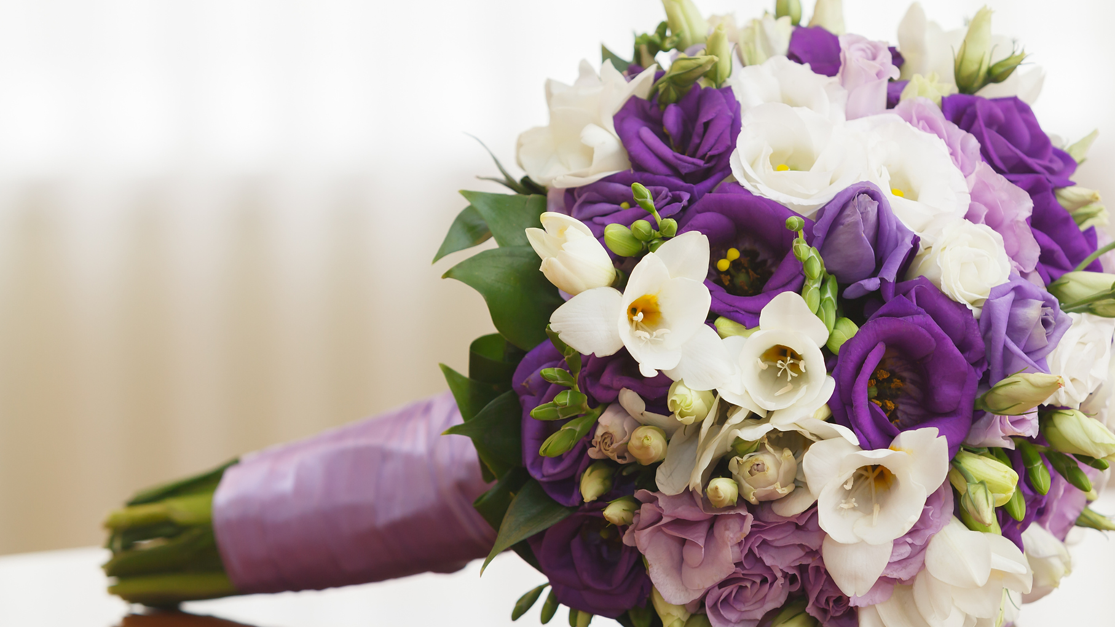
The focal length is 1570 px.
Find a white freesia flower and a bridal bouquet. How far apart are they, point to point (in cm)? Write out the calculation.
White freesia flower: at (653, 316), depth: about 44.6 cm
Bridal bouquet: at (739, 363), depth: about 43.6 cm
Offset across the image: about 2.7 cm
Depth offset = 44.6 - 43.6 = 1.0 cm
Total distance = sqrt(offset across the image^2 + depth offset^2) = sqrt(2.7^2 + 1.0^2) = 2.9 cm
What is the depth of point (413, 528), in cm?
58.7
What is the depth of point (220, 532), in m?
0.631
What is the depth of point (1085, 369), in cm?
46.0
